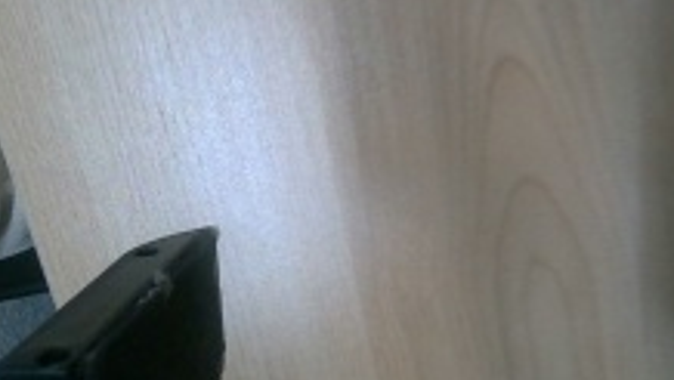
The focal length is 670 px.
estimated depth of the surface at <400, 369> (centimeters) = 17.6
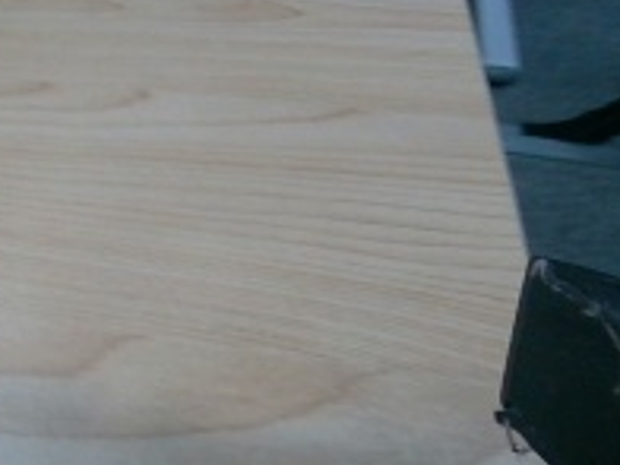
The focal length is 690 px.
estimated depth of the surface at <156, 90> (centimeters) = 22.0
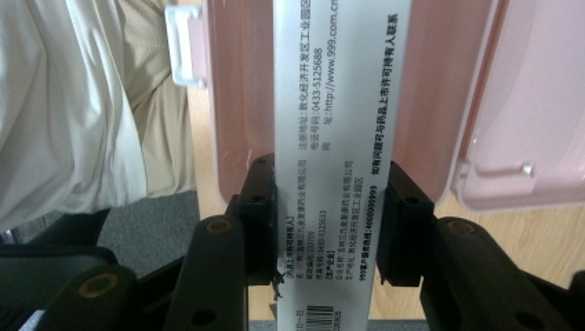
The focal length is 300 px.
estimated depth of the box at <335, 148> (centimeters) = 7.9
